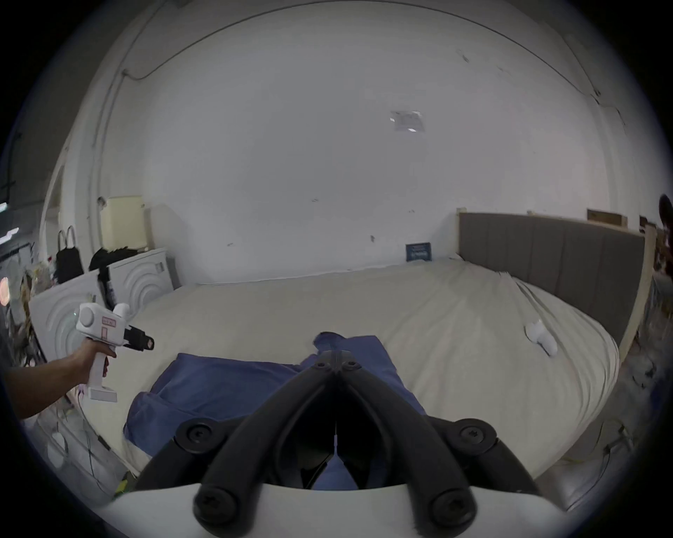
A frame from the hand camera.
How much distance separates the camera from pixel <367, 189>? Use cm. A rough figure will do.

About 118 cm

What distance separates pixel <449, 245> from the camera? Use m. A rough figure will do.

About 1.25 m

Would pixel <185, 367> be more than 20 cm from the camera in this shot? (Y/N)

Y

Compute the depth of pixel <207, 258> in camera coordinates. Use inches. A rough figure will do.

About 52 in

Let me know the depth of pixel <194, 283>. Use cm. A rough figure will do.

About 126 cm

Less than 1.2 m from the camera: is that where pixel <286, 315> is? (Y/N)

Y

